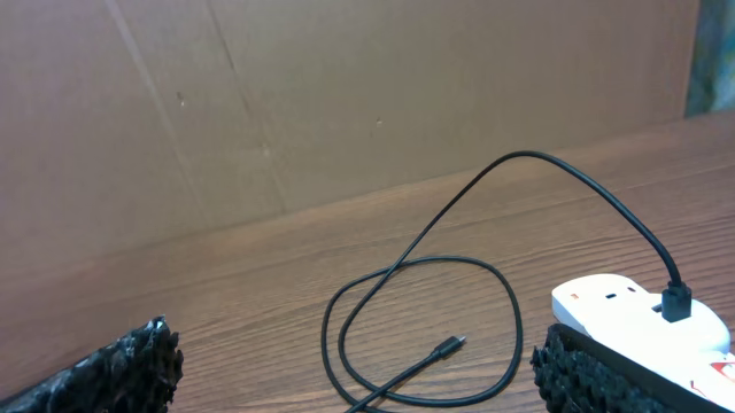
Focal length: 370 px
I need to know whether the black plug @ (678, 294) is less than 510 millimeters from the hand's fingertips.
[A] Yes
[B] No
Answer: A
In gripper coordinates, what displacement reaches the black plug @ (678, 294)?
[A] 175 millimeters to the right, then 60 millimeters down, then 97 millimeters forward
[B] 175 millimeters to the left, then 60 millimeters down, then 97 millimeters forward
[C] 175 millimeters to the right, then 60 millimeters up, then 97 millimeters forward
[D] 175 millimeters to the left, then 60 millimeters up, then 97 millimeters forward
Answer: A
